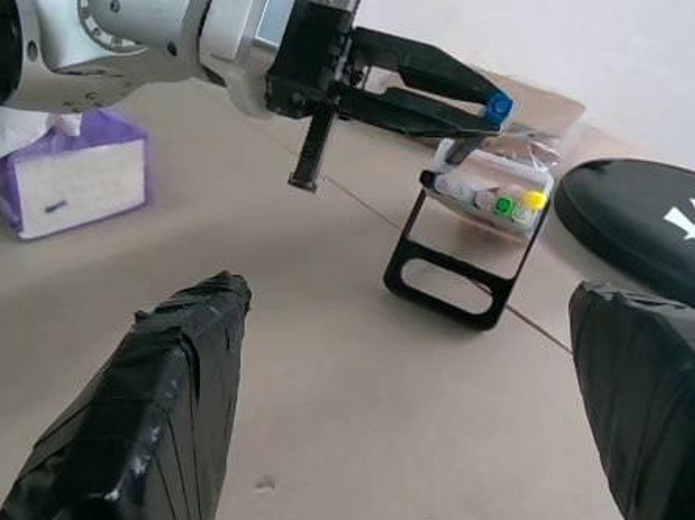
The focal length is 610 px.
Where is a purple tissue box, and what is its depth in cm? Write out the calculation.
Pixel: (66, 180)
Edges: (46, 135), (77, 225)
Apparent size = sqrt((77 - 46)**2 + (225 - 135)**2) = 95 px
True size ~ 5.8 cm
Distance = focal length * true size / apparent size = 610 * 5.8 / 95 = 37.2 cm
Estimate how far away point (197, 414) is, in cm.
7.4
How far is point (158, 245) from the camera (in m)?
0.38
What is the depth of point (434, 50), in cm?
26.8
